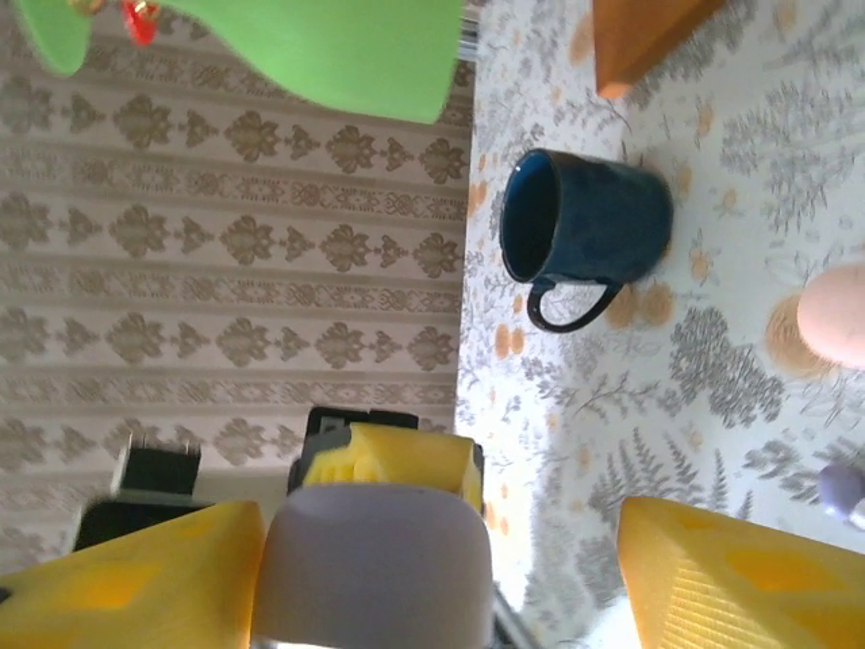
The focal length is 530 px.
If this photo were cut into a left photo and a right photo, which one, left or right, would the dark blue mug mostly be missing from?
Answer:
left
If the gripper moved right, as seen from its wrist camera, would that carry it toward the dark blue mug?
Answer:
yes
